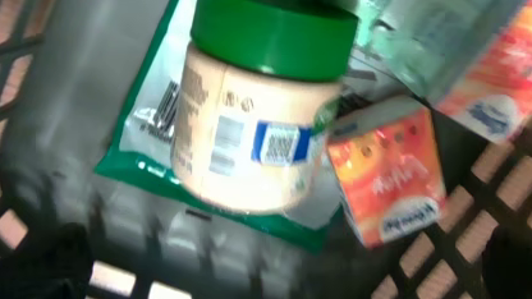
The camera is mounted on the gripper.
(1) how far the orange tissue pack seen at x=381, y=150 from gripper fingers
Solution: 11.8 centimeters.
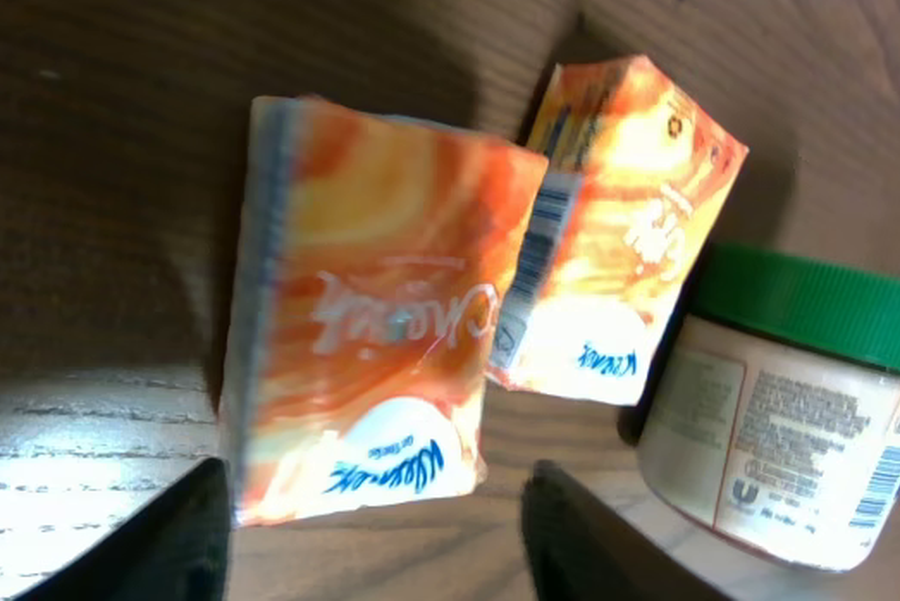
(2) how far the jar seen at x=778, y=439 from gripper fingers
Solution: 12.7 centimeters.
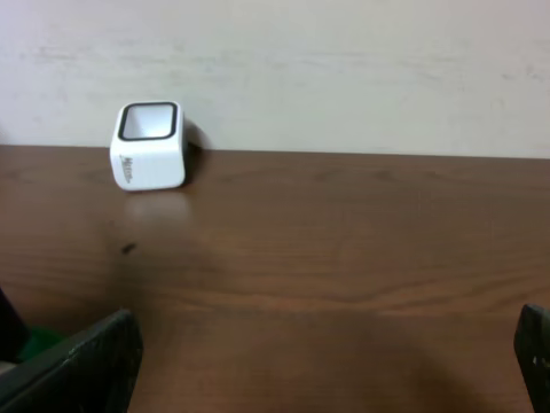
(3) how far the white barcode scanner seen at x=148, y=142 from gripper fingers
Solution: 44.9 centimeters.
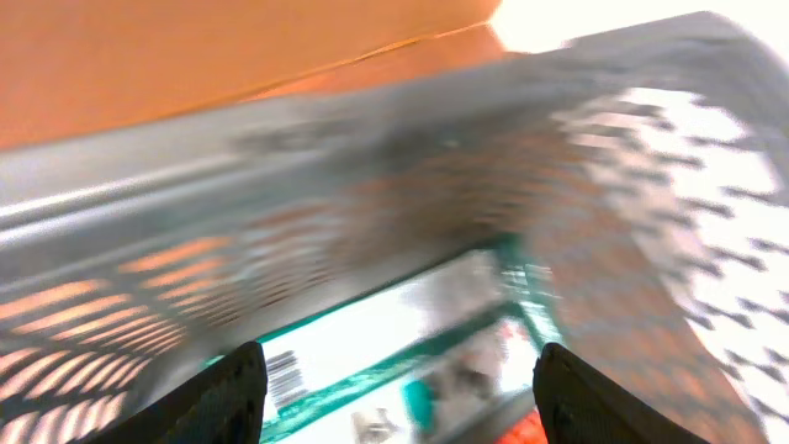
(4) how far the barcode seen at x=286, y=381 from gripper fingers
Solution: 24.4 centimeters.
